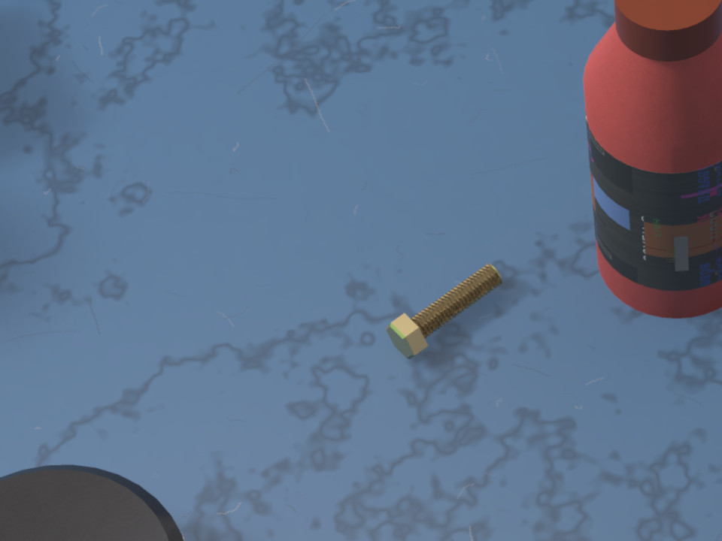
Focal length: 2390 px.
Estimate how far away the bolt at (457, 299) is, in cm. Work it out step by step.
Actual size ≈ 4.0 cm
Edges: (394, 345), (497, 271)
Apparent size = √((497 − 394)² + (345 − 271)²) = 127 px
Distance from the camera = focal length × actual size ÷ apparent size = 2390 × 4.0 ÷ 127 = 75.3 cm
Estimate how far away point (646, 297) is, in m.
0.732
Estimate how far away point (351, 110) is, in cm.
80.2
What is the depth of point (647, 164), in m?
0.677
